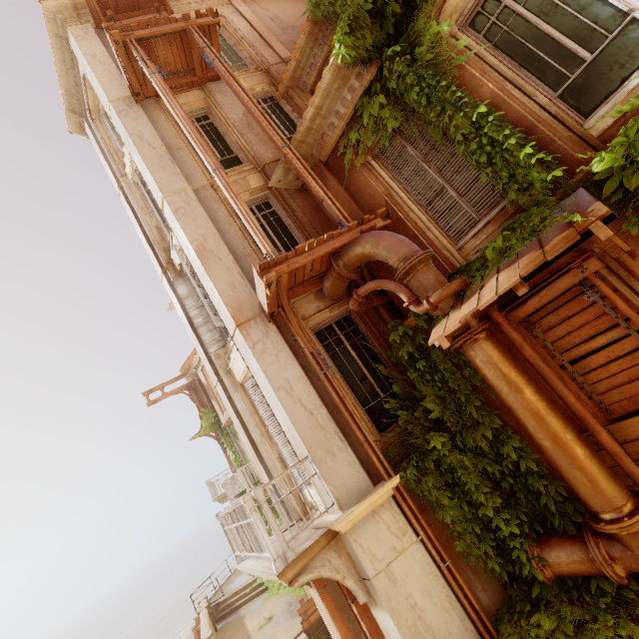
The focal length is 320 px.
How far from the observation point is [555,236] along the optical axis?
3609 mm

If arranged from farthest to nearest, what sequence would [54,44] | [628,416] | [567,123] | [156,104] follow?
[54,44] > [156,104] > [628,416] > [567,123]

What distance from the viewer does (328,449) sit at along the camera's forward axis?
563 centimetres

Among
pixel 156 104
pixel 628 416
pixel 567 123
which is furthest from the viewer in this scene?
pixel 156 104

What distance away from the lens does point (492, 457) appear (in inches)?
206

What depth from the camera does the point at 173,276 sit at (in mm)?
9328

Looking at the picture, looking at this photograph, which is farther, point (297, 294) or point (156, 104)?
point (156, 104)

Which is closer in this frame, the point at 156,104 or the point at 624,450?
the point at 624,450

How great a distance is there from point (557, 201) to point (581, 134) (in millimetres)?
951

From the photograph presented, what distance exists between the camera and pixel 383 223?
6.04m

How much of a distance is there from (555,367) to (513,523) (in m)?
2.45

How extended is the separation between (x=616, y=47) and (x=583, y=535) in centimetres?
647

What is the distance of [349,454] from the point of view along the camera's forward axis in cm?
562

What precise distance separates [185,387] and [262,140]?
1770 cm

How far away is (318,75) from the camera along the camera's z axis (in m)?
9.58

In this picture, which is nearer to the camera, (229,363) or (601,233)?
(601,233)

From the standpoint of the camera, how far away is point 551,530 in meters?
5.24

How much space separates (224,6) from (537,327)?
14.8 m

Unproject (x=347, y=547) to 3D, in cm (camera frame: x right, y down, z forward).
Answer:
(45, 364, 510)

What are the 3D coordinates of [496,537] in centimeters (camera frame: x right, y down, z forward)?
(279, 343, 503)

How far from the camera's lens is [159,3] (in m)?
10.4

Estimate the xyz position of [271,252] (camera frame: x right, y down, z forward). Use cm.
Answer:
(-85, -118, 559)

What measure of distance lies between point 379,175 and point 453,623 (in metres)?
7.63
